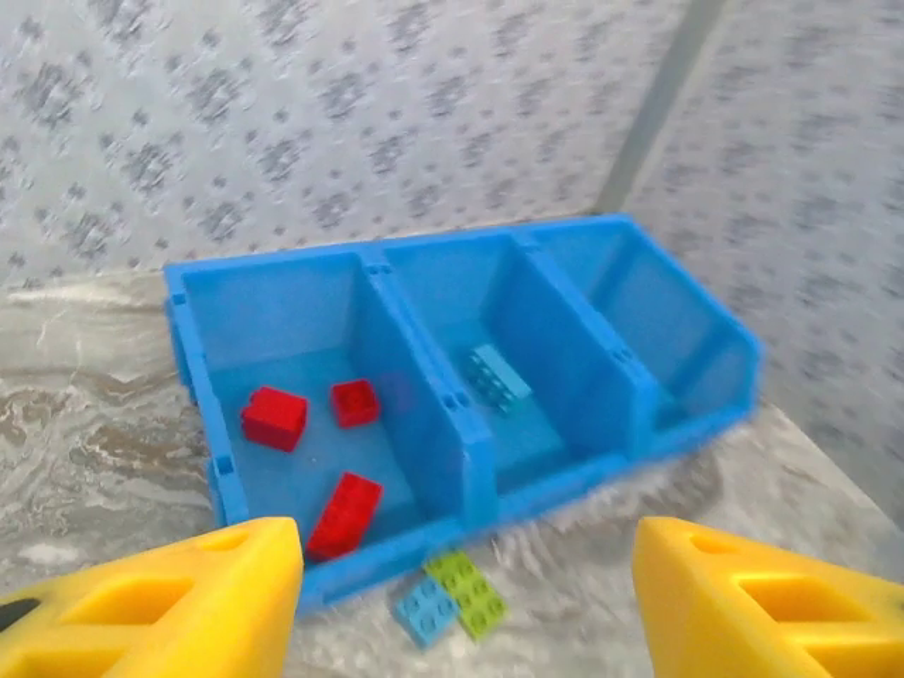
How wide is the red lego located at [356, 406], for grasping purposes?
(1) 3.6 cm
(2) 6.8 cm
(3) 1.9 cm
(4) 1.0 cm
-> (1)
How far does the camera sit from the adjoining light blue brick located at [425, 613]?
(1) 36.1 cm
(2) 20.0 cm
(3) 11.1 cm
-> (1)
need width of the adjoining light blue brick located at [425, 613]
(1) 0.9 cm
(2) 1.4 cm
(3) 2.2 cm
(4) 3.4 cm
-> (4)
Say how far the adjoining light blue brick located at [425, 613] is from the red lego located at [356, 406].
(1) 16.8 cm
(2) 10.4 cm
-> (1)
